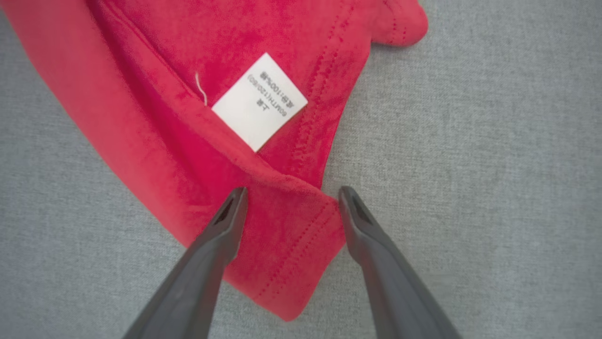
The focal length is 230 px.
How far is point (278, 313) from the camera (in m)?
0.104
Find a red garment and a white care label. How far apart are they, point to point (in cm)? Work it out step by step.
Red garment: pixel (118, 51), depth ≈ 10.1 cm
White care label: pixel (262, 101), depth ≈ 9.6 cm
Difference across the image ≈ 7.1 cm
Depth difference = 10.1 - 9.6 = 0.5 cm
Distance = √(difference across the image² + depth difference²) = √(7.1² + 0.5²) = 7.1 cm
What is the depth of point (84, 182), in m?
0.116
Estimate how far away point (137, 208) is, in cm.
11.4
